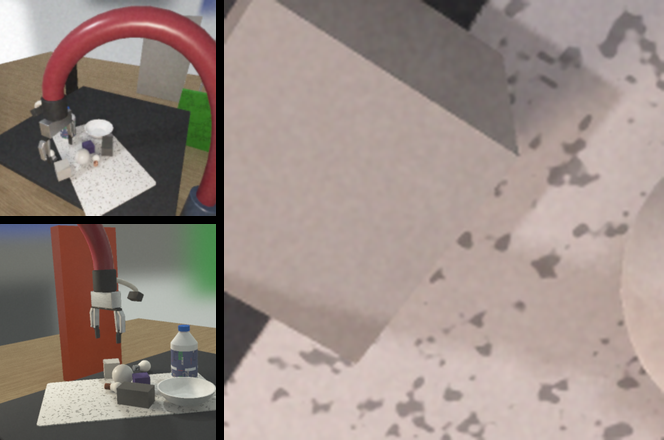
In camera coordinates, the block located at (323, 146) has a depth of 18 cm.
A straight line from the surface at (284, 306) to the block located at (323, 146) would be 3 cm long.
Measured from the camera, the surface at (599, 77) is 22 cm away.
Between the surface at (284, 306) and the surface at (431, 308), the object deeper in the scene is the surface at (431, 308).
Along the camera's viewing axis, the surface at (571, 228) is 24 cm out.
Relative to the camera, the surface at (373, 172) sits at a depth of 18 cm.
